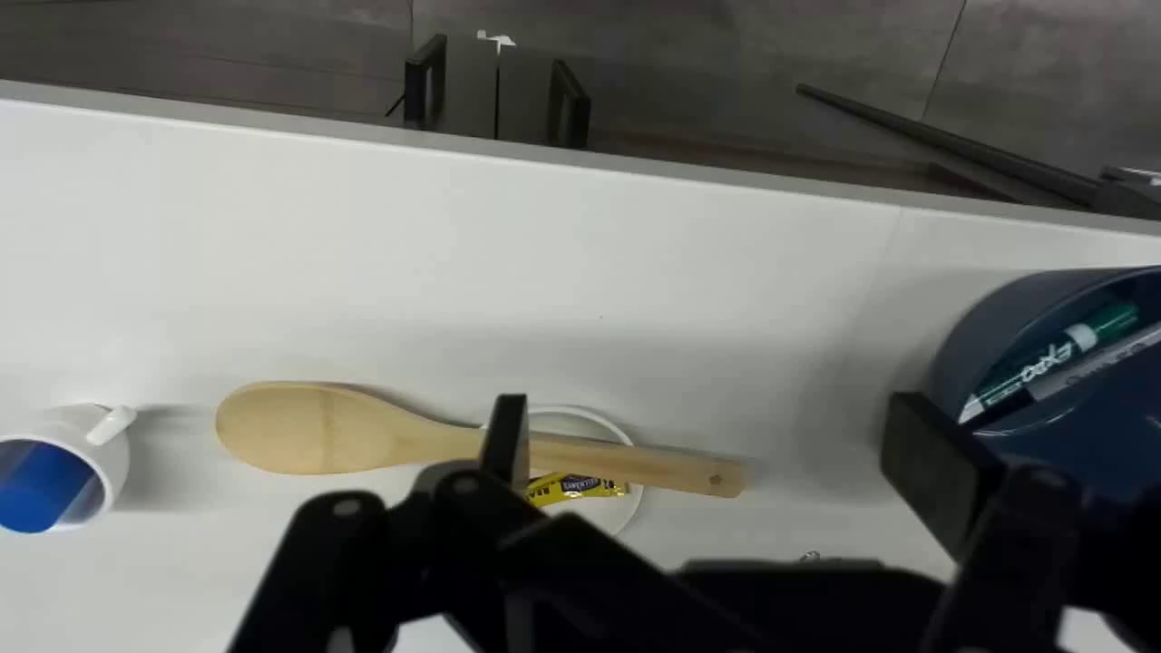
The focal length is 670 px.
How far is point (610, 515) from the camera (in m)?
0.426
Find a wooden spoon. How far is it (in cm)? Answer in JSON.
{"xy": [399, 441], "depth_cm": 36.6}
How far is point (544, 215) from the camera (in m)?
0.343
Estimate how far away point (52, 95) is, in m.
0.305
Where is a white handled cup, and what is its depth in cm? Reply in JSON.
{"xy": [112, 458], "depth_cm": 34.8}
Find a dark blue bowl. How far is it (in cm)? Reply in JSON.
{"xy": [990, 336], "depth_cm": 36.6}
